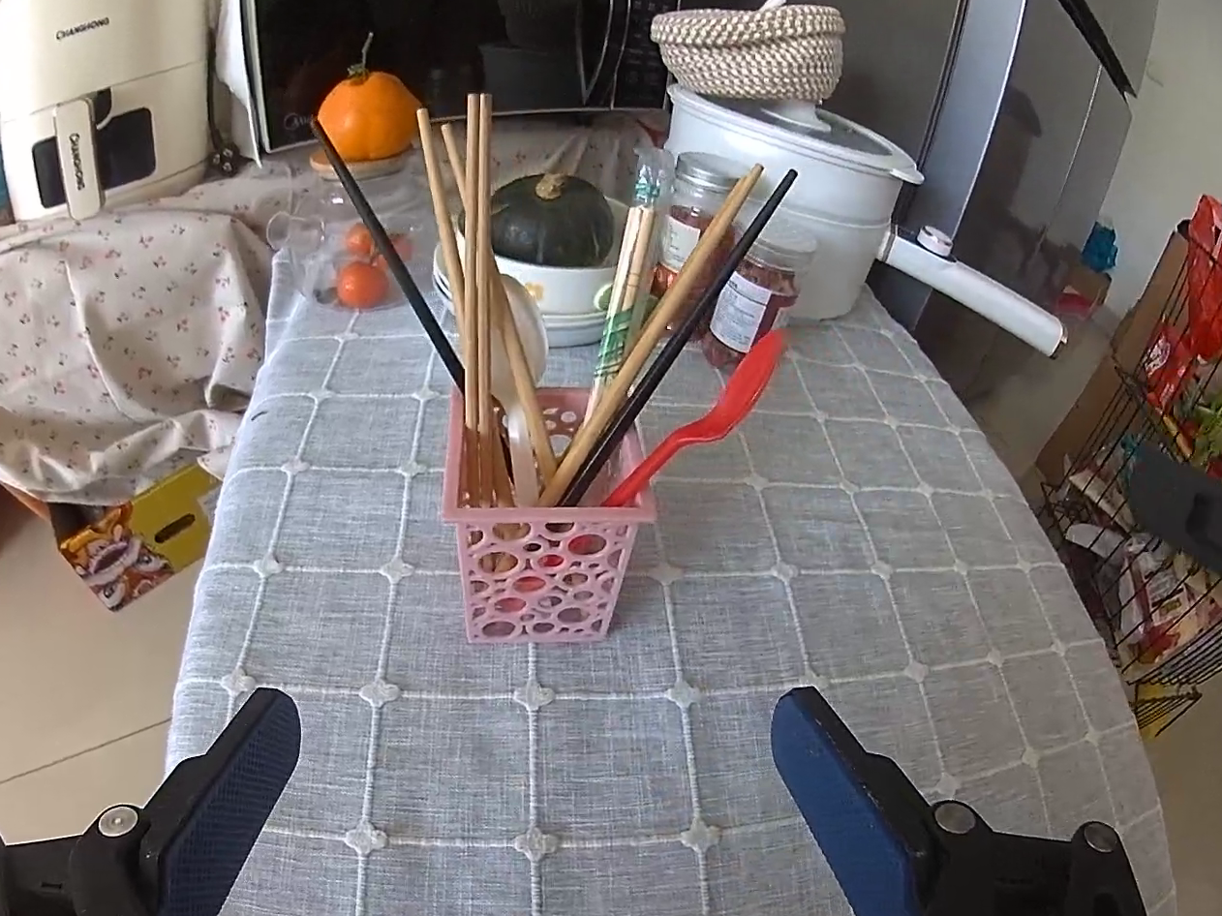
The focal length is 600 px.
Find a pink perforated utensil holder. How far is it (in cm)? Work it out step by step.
Location: (543, 574)
Edges: (444, 515), (638, 530)
Apparent size = sqrt((638 - 444)**2 + (530 - 515)**2) = 195 px
True size ~ 7.3 cm
Distance = focal length * true size / apparent size = 600 * 7.3 / 195 = 22.5 cm
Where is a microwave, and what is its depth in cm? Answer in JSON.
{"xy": [484, 19], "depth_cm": 41.5}
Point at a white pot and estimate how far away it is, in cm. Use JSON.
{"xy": [849, 181], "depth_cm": 36.4}
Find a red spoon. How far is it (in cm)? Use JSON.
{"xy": [752, 373], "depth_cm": 17.8}
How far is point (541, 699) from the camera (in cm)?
26.7
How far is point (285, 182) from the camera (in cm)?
47.1
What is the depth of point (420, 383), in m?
0.40
